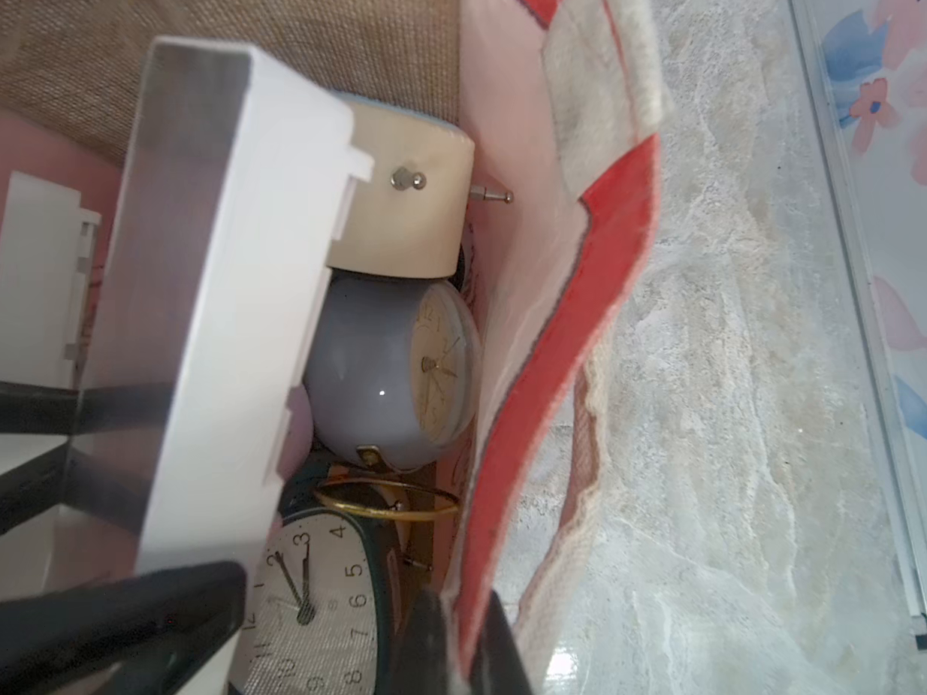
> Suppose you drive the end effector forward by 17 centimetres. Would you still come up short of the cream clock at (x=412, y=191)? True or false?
false
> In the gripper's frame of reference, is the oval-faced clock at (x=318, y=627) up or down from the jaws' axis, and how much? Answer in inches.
down by 4.4 inches
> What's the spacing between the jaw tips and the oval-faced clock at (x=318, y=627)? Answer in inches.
6.0 inches
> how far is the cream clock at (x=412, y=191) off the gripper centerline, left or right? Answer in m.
left by 0.024 metres
